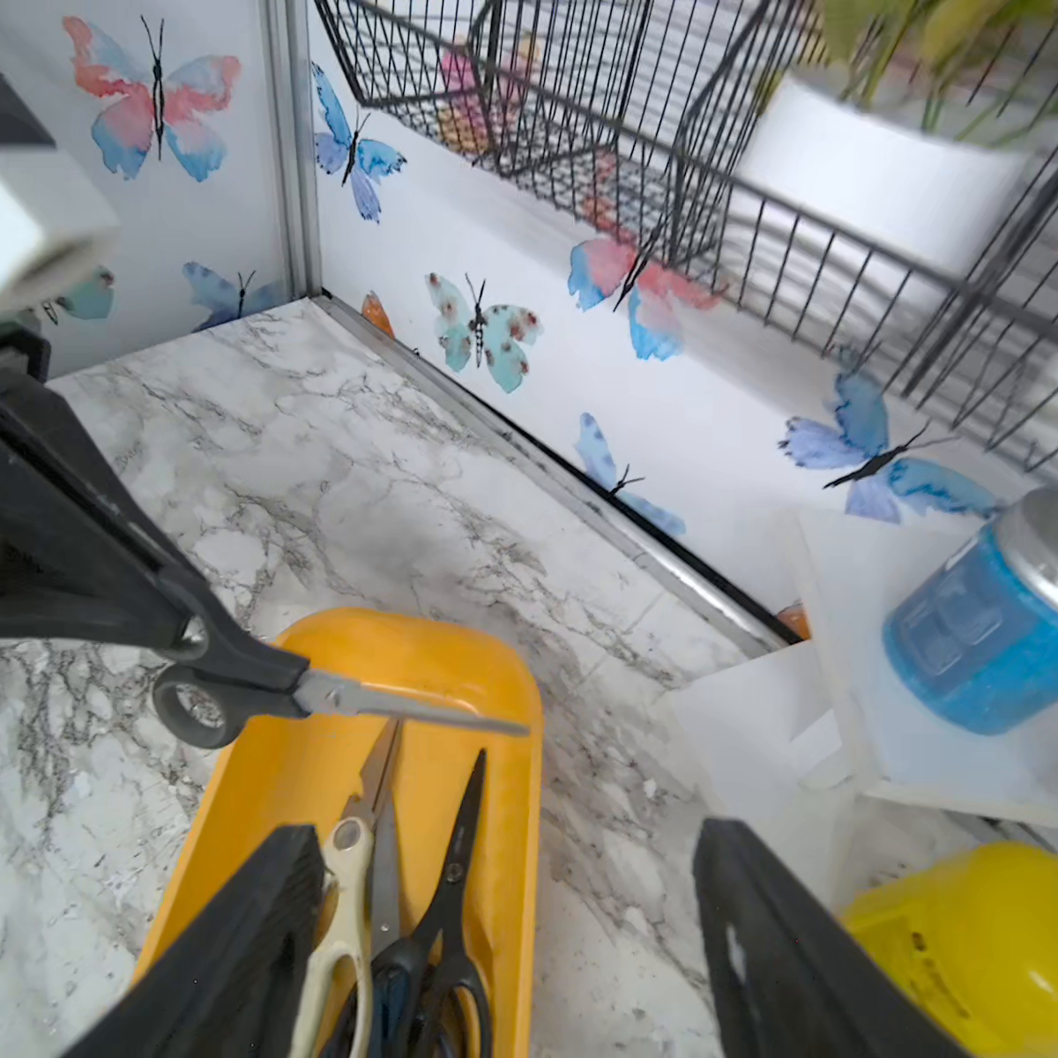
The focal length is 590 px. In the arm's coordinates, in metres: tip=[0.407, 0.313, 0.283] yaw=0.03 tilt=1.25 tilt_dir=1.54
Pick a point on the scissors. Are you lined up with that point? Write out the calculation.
Scissors: at (413, 994)
Spot straight below the gripper: (400, 1055)
Gap right in the image: about 0.003 m
Gap up in the image: about 0.018 m
Image right, in the arm's axes = (cos(yaw), sin(yaw)) = (cos(0.03), sin(0.03)) = (1.000, 0.030)
Image up, in the arm's axes = (-sin(yaw), cos(yaw)) = (-0.030, 1.000)
Move = gap right * image right + gap up * image up = 0.003 * (1.000, 0.030) + 0.018 * (-0.030, 1.000) = (0.002, 0.018) m
Target = tip + move = (0.407, 0.313) + (0.002, 0.018) = (0.409, 0.331) m
Distance to move = sqrt(0.002^2 + 0.018^2) = 0.018 m
Lined up (within 0.02 m)? 0.018 < 0.02, so yes
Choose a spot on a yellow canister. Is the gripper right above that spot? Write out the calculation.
Yellow canister: at (995, 935)
Spot straight below the gripper: (400, 1055)
Gap right in the image: about 0.229 m
Gap up in the image: about 0.029 m
Image right, in the arm's axes = (cos(yaw), sin(yaw)) = (cos(0.03), sin(0.03)) = (1.000, 0.030)
Image up, in the arm's axes = (-sin(yaw), cos(yaw)) = (-0.030, 1.000)
Move = gap right * image right + gap up * image up = 0.229 * (1.000, 0.030) + 0.029 * (-0.030, 1.000) = (0.228, 0.036) m
Target = tip + move = (0.407, 0.313) + (0.228, 0.036) = (0.635, 0.349) m
Distance to move = sqrt(0.228^2 + 0.036^2) = 0.231 m
Lined up (within 0.02 m)? 0.231 >= 0.02, so no
